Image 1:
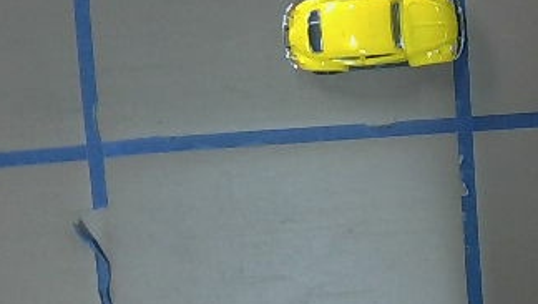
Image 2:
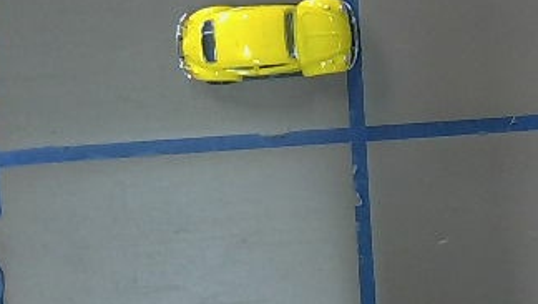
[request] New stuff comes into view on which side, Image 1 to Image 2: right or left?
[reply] right
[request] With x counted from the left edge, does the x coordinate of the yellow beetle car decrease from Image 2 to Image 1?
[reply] no
